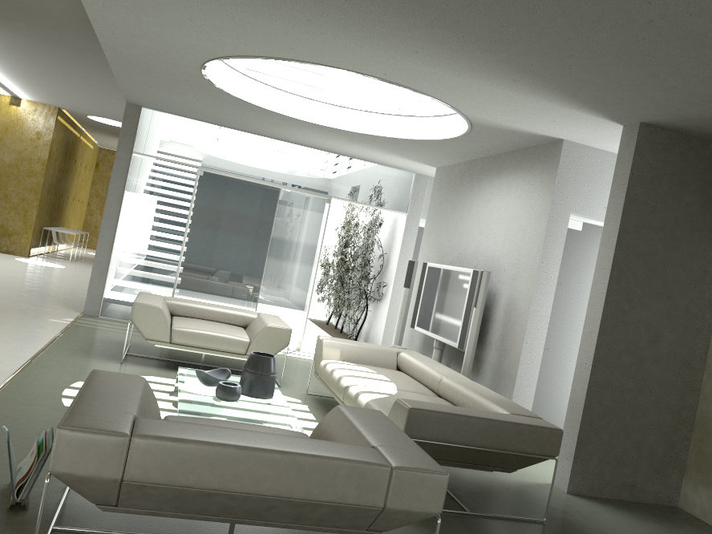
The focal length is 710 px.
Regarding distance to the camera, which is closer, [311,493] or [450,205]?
[311,493]

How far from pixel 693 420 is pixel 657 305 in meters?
0.93

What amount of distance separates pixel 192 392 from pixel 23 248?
12.0 meters

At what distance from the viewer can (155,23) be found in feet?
16.7

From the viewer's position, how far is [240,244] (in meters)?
9.34

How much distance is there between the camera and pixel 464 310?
22.3 feet

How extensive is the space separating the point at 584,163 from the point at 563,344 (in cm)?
161

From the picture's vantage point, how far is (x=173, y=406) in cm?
531

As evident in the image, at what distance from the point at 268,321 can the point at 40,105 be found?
35.7 feet

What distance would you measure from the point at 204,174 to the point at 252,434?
6.82m

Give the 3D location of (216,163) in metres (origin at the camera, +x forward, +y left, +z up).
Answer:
(9.25, 1.81, 1.34)

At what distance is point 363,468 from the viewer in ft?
8.96

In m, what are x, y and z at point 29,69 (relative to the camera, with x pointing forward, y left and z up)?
(11.48, 5.23, 3.17)

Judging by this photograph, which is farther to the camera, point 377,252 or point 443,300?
point 377,252

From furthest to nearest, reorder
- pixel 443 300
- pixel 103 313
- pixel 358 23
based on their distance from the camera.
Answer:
1. pixel 103 313
2. pixel 443 300
3. pixel 358 23

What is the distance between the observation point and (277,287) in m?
9.49

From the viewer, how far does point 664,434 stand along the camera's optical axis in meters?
5.22

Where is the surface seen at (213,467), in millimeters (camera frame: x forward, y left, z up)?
(2592, 514, -725)

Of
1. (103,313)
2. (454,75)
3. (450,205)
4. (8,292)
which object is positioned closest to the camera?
(454,75)

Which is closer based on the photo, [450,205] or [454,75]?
[454,75]

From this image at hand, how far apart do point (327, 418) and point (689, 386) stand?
10.1 ft

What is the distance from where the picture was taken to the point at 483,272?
20.7 feet

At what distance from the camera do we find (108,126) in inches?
669
